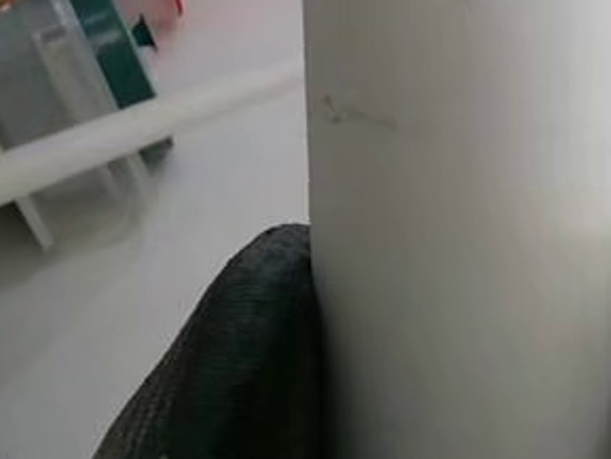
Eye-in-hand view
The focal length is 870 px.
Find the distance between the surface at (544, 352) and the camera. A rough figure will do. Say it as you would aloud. seven centimetres
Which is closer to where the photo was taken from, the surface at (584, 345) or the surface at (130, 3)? the surface at (584, 345)
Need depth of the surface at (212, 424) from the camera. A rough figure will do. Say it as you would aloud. seven centimetres
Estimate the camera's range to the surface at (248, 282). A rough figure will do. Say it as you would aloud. eight centimetres
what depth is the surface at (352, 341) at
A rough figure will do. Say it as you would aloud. eight centimetres
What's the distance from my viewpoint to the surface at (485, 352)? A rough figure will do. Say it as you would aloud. seven centimetres
